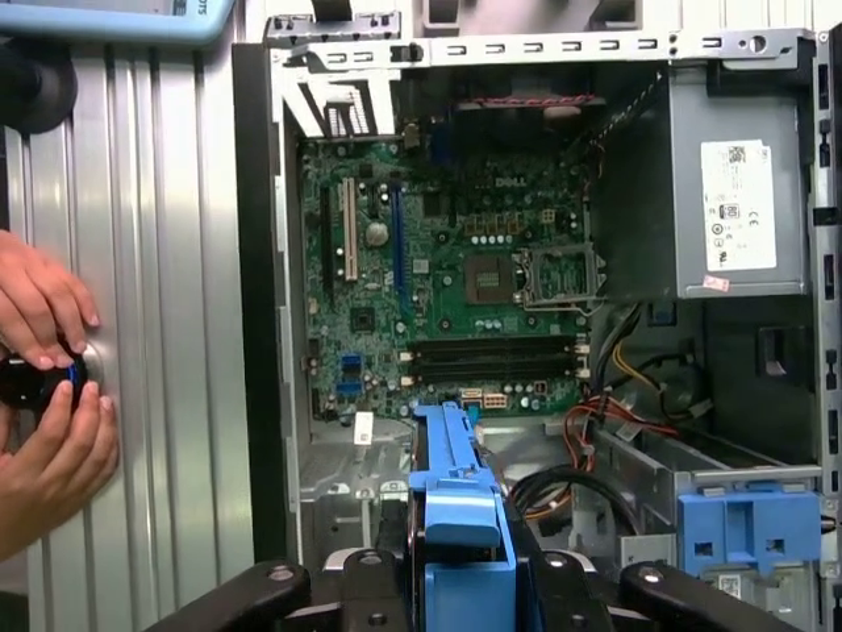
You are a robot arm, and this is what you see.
longest extent of the white sticker at 738,183 (metres) = 0.078
grip width for the white sticker at 738,183 (metres) = 0.042
the white sticker at 738,183 camera depth (metres) = 0.313
